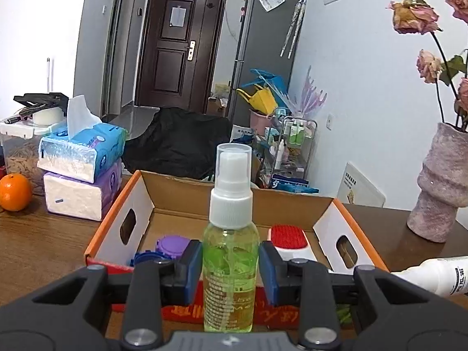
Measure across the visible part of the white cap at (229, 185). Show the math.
Physical span ≈ 1.7 cm
Edges: (215, 185), (250, 187)
Apparent span = √((250 − 215)² + (187 − 185)²) = 35 px
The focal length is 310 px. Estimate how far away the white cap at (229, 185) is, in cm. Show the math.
Depth = focal length × physical span ÷ apparent span = 310 × 1.7 ÷ 35 = 15.1 cm
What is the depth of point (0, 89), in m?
2.253
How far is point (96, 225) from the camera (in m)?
0.421
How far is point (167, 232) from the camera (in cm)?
44.1
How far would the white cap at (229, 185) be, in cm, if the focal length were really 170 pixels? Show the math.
Depth = focal length × physical span ÷ apparent span = 170 × 1.7 ÷ 35 = 8.3 cm
